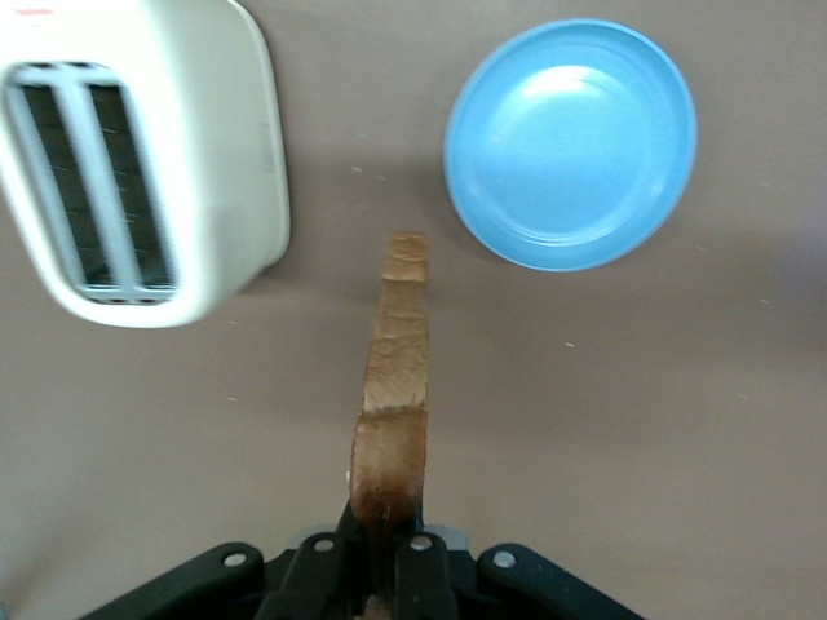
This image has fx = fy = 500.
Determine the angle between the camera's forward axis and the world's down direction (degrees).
26°
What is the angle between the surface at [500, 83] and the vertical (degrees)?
70°
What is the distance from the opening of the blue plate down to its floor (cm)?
1.6 cm
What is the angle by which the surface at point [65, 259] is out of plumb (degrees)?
63°
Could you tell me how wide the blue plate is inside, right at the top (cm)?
19.0 cm
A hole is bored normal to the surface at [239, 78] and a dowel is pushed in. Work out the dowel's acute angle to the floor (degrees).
1°
